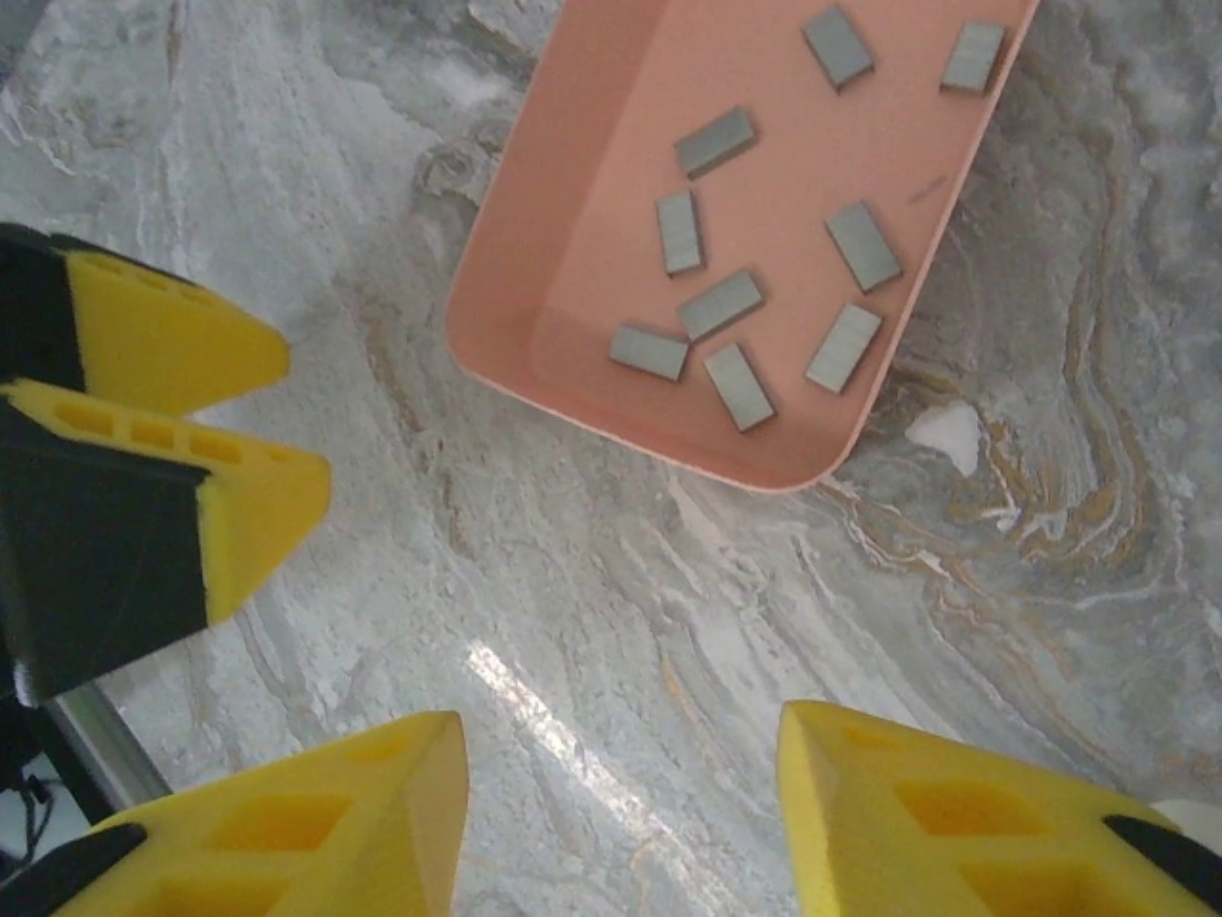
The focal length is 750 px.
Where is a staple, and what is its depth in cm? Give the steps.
Position in the image: (854, 329)
Edge pixels: (822, 385), (865, 310)
Span in pixels = sqrt((865 - 822)**2 + (385 - 310)**2) = 86 px
Physical span ~ 2.5 cm
Depth = focal length * physical span / span in pixels = 750 * 2.5 / 86 = 21.8 cm
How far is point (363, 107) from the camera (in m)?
0.316
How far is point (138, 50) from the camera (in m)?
0.382
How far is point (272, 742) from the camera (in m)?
0.294
